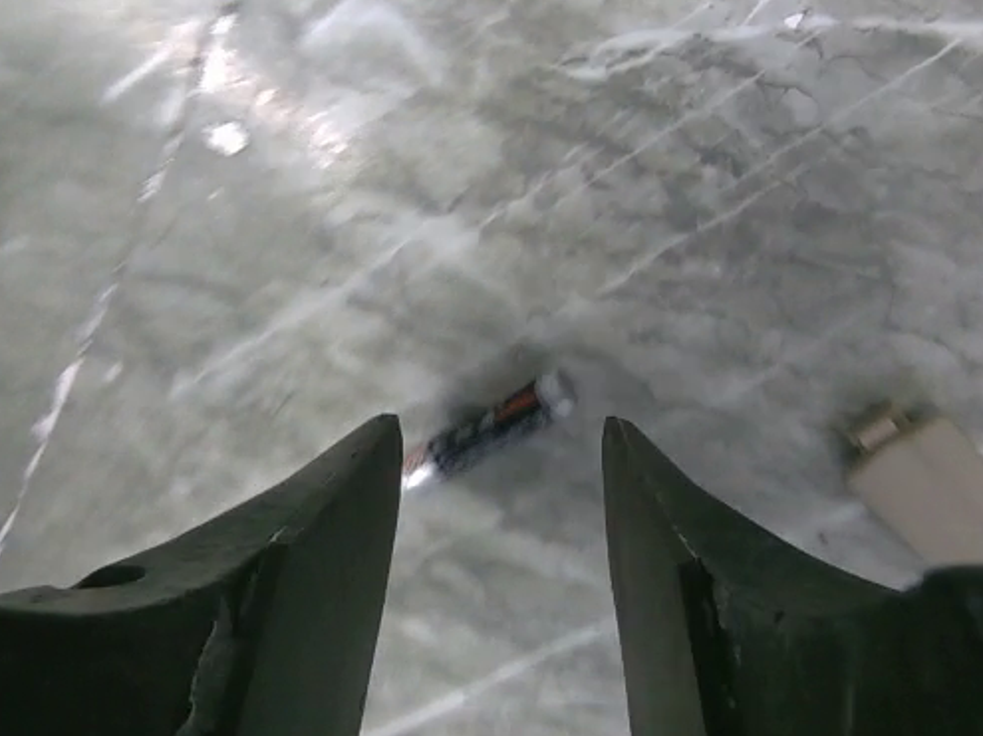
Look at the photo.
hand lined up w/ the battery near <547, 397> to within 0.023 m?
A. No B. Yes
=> B.
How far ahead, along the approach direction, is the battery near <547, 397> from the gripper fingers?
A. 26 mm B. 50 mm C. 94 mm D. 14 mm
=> D.
